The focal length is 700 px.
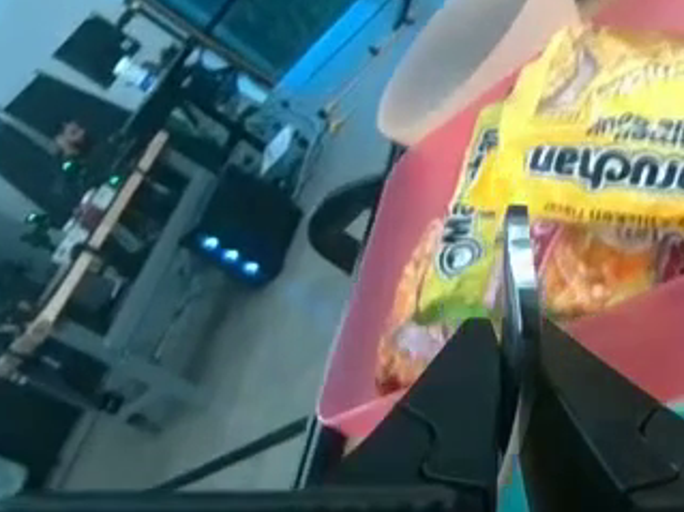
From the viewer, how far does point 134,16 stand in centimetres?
433.1

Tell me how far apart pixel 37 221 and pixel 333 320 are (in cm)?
183.7

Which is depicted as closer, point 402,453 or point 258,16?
point 402,453

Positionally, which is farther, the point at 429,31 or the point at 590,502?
the point at 429,31

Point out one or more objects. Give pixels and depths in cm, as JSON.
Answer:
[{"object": "yellow noodle packet", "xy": [659, 189], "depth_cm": 22.8}]

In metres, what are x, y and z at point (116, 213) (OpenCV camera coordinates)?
(-1.068, -0.212, 3.552)

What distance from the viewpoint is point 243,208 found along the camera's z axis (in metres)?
3.68

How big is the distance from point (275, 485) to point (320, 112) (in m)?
2.88

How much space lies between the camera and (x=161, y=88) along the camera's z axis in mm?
4044

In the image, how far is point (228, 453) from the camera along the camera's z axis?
2.97 m

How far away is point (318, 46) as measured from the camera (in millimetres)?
5096

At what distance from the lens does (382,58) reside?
14.288 feet

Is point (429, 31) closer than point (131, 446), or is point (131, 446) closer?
point (429, 31)

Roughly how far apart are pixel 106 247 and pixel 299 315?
105.6 cm

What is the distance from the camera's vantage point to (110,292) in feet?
11.63

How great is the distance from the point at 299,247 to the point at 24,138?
1.55 metres

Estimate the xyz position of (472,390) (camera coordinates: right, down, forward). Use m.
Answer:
(0.015, 0.015, 0.078)

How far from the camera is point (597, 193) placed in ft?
0.79
